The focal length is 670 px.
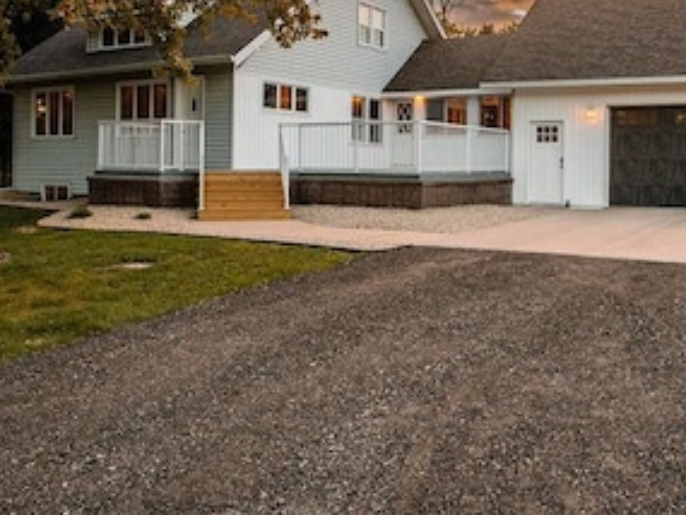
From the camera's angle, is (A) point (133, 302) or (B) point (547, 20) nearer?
(A) point (133, 302)

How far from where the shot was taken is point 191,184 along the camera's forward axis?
52.3 feet

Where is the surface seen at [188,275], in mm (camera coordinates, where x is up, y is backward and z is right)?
(-155, -8542, -1800)

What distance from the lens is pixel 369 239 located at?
10.9 meters

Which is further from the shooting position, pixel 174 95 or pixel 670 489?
pixel 174 95

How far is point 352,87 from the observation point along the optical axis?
19.0 m

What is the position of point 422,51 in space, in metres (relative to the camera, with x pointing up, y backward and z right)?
(6.83, -21.28, 2.64)

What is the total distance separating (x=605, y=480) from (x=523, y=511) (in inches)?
18.9

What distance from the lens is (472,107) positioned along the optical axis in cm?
1876

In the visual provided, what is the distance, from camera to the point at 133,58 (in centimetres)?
1818

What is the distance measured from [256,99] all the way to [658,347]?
13.1 metres

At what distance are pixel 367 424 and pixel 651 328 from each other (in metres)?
2.81

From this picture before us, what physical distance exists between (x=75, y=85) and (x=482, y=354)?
60.3 feet

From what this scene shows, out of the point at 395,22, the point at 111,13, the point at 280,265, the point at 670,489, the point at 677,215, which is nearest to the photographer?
the point at 670,489

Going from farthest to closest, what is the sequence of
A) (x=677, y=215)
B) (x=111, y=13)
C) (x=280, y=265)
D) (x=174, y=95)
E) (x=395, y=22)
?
(x=395, y=22) > (x=174, y=95) > (x=677, y=215) > (x=111, y=13) > (x=280, y=265)

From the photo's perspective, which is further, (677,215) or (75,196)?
(75,196)

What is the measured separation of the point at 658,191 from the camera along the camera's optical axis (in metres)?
15.0

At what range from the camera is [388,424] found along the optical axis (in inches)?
157

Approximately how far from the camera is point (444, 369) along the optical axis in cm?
482

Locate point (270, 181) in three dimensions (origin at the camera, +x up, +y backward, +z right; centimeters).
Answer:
(183, -1580, -160)

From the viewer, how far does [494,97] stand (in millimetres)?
18635

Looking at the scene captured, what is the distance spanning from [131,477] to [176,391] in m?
1.18

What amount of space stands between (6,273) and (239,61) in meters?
7.90
